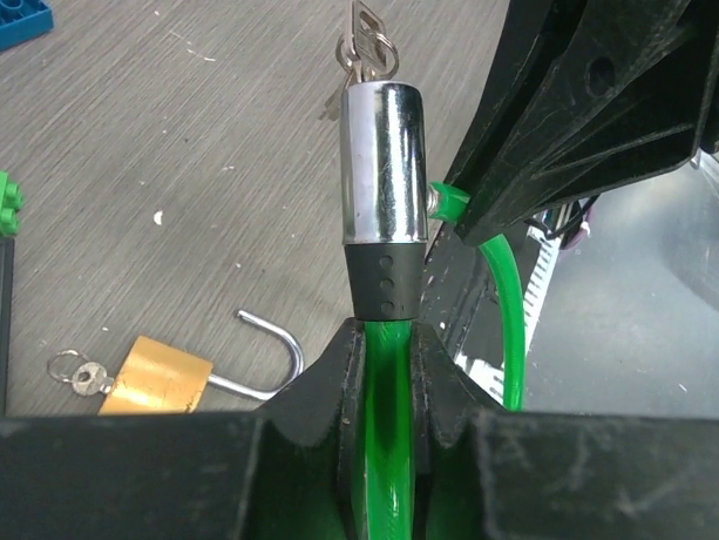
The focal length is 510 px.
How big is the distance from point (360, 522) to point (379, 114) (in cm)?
8.8

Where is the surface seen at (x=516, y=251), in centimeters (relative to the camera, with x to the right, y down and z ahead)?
(15.5, -1.8, 48.8)

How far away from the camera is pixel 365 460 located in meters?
0.11

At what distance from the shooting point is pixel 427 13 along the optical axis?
0.54 metres

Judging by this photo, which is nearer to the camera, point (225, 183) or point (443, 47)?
point (225, 183)

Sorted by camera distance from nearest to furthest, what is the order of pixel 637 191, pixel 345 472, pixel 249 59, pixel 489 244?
pixel 345 472
pixel 489 244
pixel 249 59
pixel 637 191

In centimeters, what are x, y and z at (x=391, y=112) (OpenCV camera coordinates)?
(0.8, -3.7, 11.7)

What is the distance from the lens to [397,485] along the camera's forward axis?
12.3 cm

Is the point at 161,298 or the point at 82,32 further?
the point at 82,32

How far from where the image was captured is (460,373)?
9.7 cm

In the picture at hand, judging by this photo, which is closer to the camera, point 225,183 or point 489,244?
point 489,244

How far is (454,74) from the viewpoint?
0.53 meters

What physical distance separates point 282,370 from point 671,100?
299mm

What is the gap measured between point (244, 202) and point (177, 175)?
50 mm

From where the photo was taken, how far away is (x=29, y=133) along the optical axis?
1.123 ft

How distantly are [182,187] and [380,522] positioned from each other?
0.31 meters

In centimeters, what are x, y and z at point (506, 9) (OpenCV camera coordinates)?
(17.8, -31.5, 59.7)

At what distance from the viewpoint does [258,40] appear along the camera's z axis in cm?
43.7

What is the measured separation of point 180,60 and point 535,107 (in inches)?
13.68

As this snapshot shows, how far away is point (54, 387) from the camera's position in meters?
0.31

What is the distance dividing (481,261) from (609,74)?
362 millimetres

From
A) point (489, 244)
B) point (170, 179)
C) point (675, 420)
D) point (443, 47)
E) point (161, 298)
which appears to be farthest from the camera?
point (443, 47)

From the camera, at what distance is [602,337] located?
1.670ft
